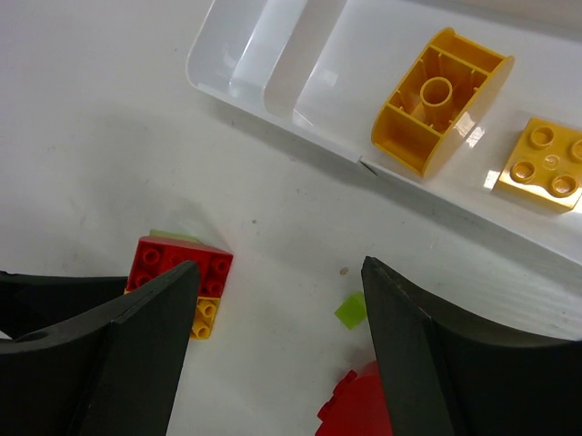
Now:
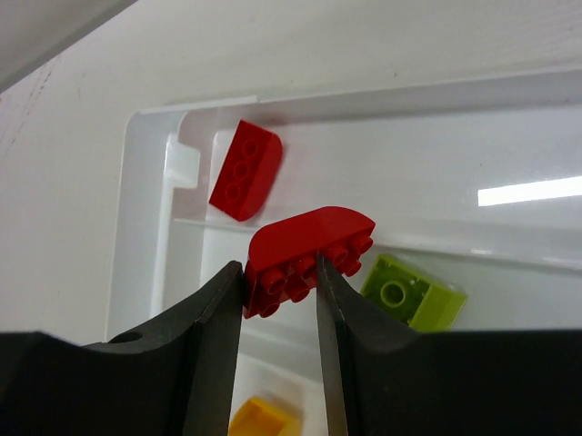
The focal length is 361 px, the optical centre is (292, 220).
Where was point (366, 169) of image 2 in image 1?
out of view
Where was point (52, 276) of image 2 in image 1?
out of view
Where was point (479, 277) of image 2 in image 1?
out of view
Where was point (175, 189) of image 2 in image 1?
out of view
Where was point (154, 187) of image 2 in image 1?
out of view
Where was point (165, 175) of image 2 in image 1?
out of view
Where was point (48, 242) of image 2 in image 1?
out of view
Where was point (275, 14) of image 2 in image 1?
out of view
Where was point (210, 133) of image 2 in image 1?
out of view
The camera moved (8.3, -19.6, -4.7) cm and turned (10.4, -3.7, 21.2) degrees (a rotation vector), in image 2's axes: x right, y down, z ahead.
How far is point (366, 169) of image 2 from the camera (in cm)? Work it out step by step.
Same point in image 1: out of view, so can't triangulate
Estimated depth: about 22.0 cm
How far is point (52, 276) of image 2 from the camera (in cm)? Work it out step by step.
Same point in image 1: out of view, so can't triangulate
Estimated depth: about 42.4 cm
